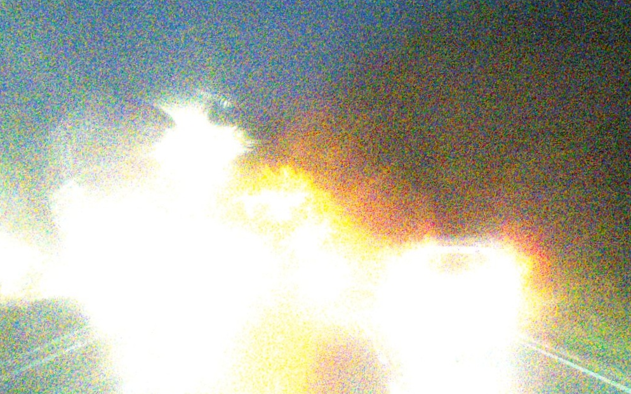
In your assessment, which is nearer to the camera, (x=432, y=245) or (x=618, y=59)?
(x=432, y=245)

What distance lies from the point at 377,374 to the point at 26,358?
584cm

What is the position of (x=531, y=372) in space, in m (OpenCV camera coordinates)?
(3.41, 2.63, 15.94)

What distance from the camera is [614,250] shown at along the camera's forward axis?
102ft

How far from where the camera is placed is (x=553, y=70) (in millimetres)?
37691

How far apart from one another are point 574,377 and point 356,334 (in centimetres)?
350

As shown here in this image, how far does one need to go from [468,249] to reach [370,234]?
1.59m

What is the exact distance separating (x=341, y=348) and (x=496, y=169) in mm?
3651

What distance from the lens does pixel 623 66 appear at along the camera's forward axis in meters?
34.0

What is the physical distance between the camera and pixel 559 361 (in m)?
15.9

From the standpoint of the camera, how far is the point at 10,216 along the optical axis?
172ft

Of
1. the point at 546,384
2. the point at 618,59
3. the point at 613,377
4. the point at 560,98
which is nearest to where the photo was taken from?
the point at 613,377

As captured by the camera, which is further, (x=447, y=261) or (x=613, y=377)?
(x=447, y=261)

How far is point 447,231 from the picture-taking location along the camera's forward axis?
16269 millimetres

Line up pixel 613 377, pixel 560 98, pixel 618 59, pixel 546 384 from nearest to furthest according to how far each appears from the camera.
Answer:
pixel 613 377, pixel 546 384, pixel 618 59, pixel 560 98

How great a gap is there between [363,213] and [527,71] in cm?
2365

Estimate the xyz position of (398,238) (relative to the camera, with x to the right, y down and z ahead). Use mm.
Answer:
(1314, 639, 16253)

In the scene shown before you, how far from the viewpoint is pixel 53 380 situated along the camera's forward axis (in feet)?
45.4

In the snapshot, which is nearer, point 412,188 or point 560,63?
point 412,188

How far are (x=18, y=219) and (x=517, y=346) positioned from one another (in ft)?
134

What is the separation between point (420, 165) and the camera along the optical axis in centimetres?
1625

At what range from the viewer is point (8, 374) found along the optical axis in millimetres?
14691

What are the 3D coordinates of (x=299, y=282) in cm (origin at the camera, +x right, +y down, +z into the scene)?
(-69, 353, 4416)
